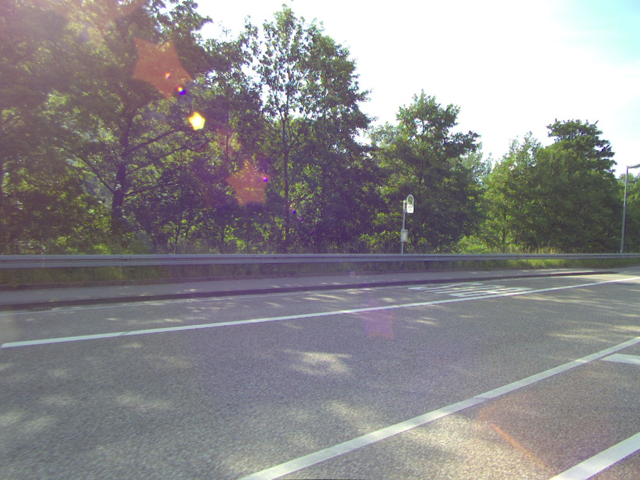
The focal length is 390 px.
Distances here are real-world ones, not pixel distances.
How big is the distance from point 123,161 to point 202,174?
2.82 meters

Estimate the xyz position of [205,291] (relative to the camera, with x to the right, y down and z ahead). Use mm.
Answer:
(-3096, 1329, 10650)

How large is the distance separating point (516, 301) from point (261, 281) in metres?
7.41

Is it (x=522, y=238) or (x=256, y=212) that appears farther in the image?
(x=522, y=238)

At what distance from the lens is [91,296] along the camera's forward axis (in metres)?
9.23

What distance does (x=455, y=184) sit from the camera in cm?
2099

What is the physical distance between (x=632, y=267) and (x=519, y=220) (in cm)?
728

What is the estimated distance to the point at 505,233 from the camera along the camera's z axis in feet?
107

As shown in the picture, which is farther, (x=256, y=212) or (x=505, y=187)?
(x=505, y=187)

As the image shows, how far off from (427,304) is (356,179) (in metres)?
11.1

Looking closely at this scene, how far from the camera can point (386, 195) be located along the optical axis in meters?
20.2

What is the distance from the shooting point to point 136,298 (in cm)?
968

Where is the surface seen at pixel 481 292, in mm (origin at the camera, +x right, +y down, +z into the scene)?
(5057, 1572, 12293)

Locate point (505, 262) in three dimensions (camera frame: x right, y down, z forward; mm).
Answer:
(9751, 1132, 20594)

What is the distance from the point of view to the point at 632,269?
77.1 feet

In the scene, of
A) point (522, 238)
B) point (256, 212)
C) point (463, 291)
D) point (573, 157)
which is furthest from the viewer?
point (573, 157)

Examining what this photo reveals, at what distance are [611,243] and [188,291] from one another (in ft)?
115

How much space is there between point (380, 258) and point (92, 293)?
1042cm

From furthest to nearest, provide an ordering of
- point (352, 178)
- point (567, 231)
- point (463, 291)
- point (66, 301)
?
point (567, 231) > point (352, 178) > point (463, 291) > point (66, 301)

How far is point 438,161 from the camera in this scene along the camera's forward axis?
2221cm

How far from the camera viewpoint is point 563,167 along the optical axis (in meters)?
27.6

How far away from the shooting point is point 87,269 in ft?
35.3

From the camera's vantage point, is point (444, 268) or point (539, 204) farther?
point (539, 204)
